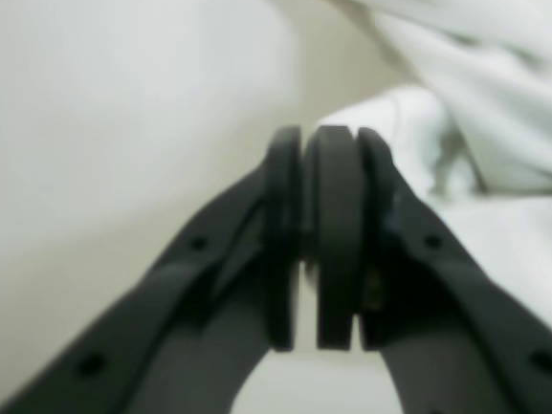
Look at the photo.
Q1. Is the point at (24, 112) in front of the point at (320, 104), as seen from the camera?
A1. no

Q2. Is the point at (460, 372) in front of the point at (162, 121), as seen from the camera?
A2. yes

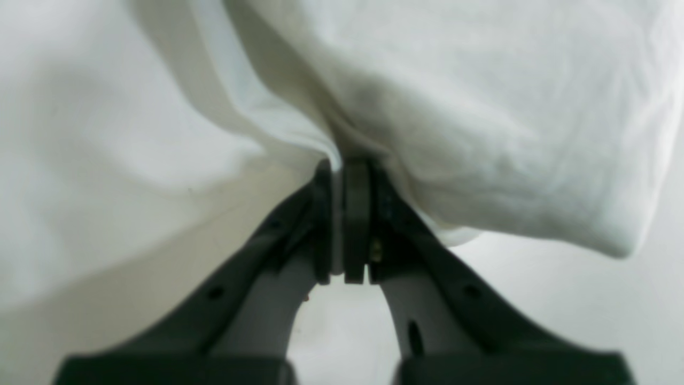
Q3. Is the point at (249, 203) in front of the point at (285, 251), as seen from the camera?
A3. no

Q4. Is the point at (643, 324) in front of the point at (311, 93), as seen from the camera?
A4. no

